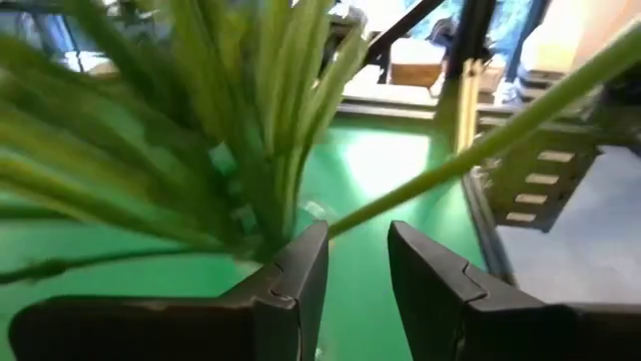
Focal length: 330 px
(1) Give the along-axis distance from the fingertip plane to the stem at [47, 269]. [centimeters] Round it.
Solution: 15 cm.
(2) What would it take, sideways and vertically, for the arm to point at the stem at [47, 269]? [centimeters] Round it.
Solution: Left: 26 cm and down: 12 cm.
